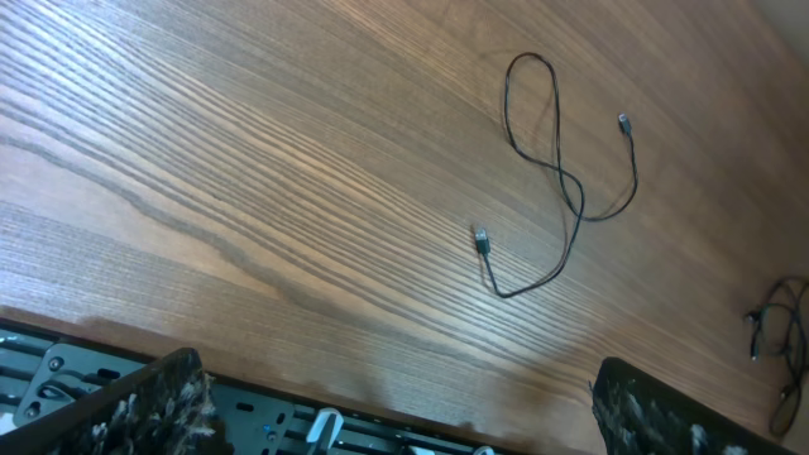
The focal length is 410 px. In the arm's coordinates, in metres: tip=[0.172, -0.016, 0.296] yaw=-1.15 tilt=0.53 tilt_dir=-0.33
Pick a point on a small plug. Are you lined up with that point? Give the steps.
Small plug: pixel (482, 239)
Going straight down, the gripper lands at: (281, 238)
Gap right in the image ≈ 0.218 m
Gap up in the image ≈ -0.008 m
Image right, in the arm's axes = (cos(yaw), sin(yaw)) = (cos(-1.15), sin(-1.15)) = (0.408, -0.913)
Image up, in the arm's axes = (-sin(yaw), cos(yaw)) = (0.913, 0.408)
Move = gap right × image right + gap up × image up = 0.218 × (0.408, -0.913) + (-0.008) × (0.913, 0.408) = (0.082, -0.202) m
New position = tip + move = (0.172, -0.016) + (0.082, -0.202) = (0.254, -0.218) m
Distance to move = √(0.082² + (-0.202)²) = 0.218 m
Lined up (within 0.02 m)? 0.218 ≥ 0.02, so no
